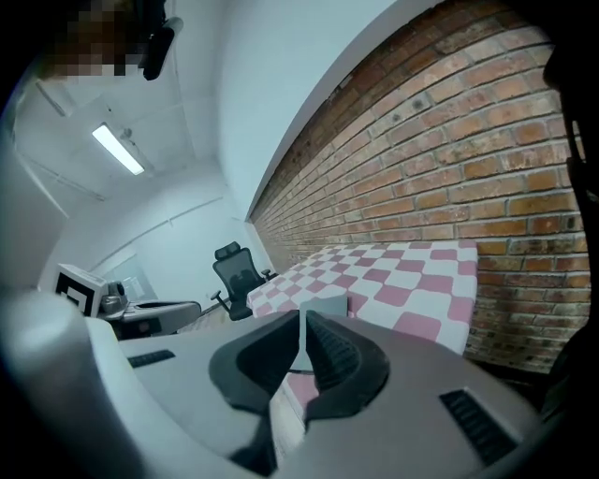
(1) Which lies at the greater depth: the notebook at <323, 304> or the spot at <240, 266>?
(A) the notebook at <323, 304>
(B) the spot at <240, 266>
Solution: (B) the spot at <240, 266>
(2) So how far is the notebook at <323, 304> from the spot at <375, 142>?
(A) 37cm
(B) 59cm
(C) 23cm
Solution: (B) 59cm
(3) Can you tell how far the spot at <232, 216> is from the camera?
(A) 140cm
(B) 203cm
(C) 96cm
(D) 295cm
Solution: (D) 295cm
(4) distance from camera to the spot at <375, 142>?
(A) 20cm
(B) 43cm
Solution: (B) 43cm
